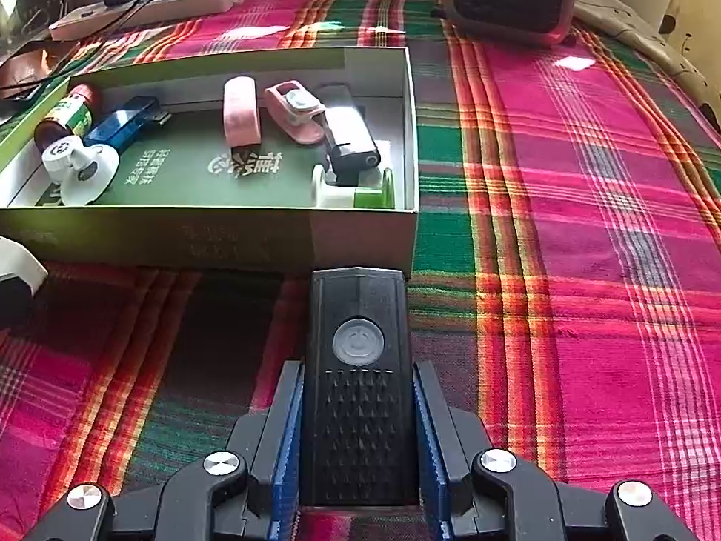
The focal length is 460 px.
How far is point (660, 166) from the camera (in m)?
0.23
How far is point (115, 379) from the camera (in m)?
0.15
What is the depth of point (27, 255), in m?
0.14
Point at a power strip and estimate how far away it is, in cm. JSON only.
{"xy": [160, 6], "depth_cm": 42.5}
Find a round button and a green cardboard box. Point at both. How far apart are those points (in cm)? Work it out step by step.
Round button: pixel (357, 344), depth ≈ 11.2 cm
Green cardboard box: pixel (197, 220), depth ≈ 16.1 cm
Difference across the image ≈ 6.9 cm
Depth difference = 16.1 − 11.2 = 4.9 cm
Total distance = √(difference across the image² + depth difference²) = √(6.9² + 4.9²) = 8.5 cm
